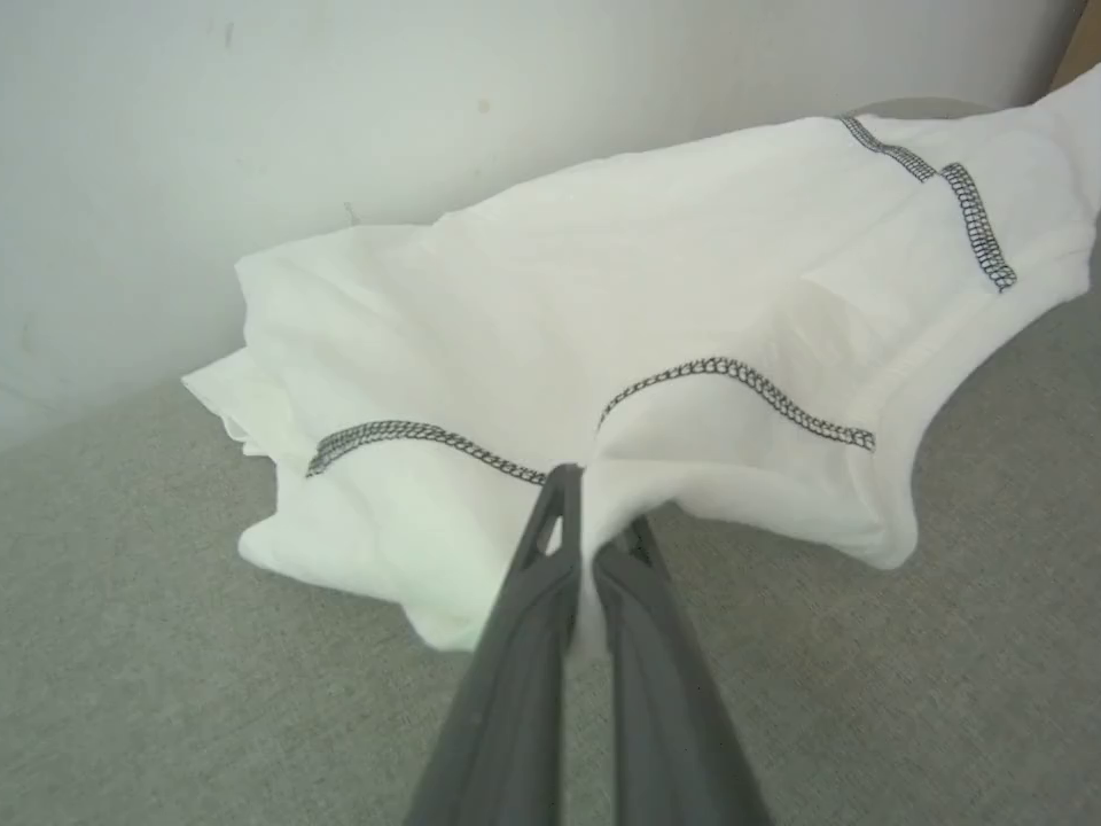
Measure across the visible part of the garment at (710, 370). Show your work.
Actual span ≈ 30.0 cm
Edges: (278, 464), (1085, 290)
Span in the image = √((1085 − 278)² + (464 − 290)²) = 826 px
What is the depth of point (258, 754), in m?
0.157
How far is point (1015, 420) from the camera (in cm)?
21.3
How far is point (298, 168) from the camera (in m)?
0.383
